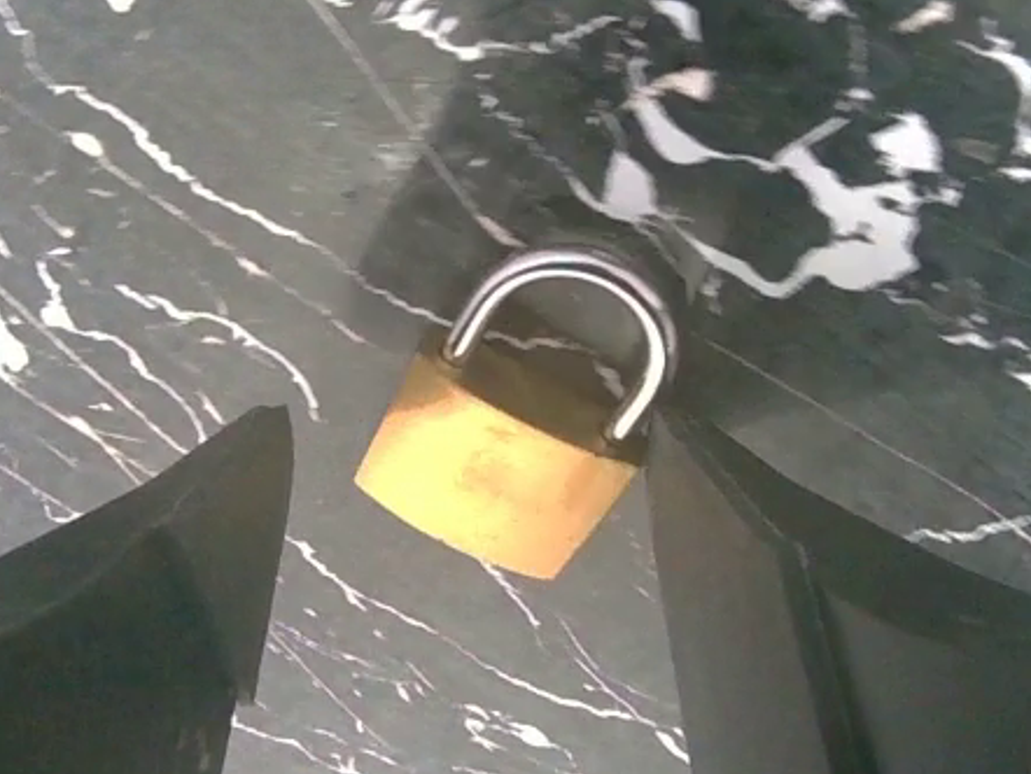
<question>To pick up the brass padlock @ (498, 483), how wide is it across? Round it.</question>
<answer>around 0.04 metres</answer>
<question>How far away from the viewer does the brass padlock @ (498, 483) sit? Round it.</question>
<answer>around 0.14 metres</answer>
